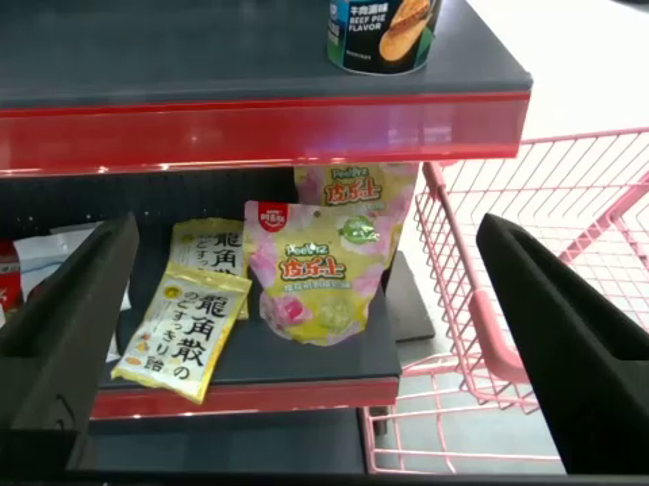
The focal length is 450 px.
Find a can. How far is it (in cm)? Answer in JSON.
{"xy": [379, 29], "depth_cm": 25.1}
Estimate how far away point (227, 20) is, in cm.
33.9
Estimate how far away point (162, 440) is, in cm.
90.9
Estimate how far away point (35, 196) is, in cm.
72.0
